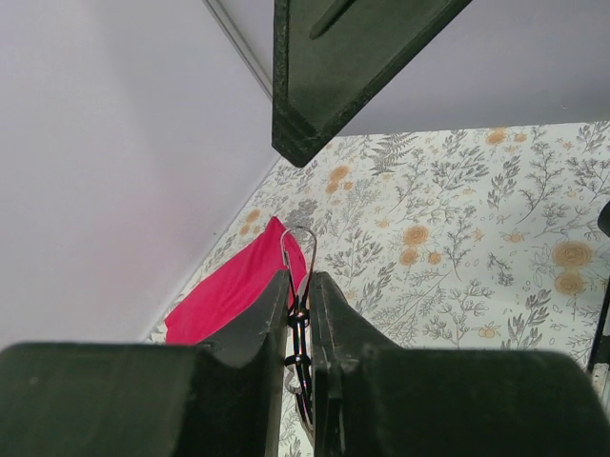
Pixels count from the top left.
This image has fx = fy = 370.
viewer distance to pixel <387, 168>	71 cm
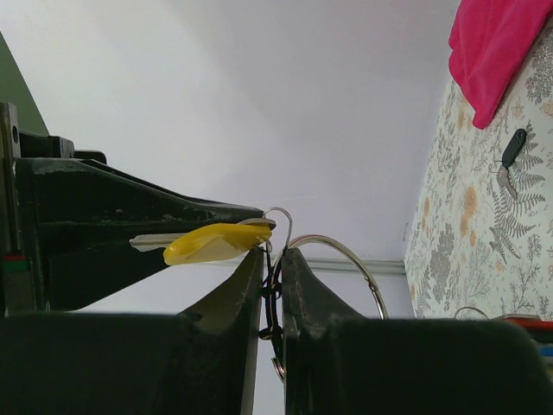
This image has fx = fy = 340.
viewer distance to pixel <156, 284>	100 cm
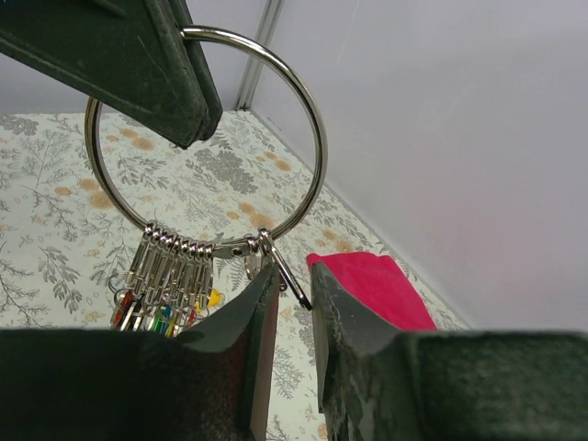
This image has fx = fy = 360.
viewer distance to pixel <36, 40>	10 cm
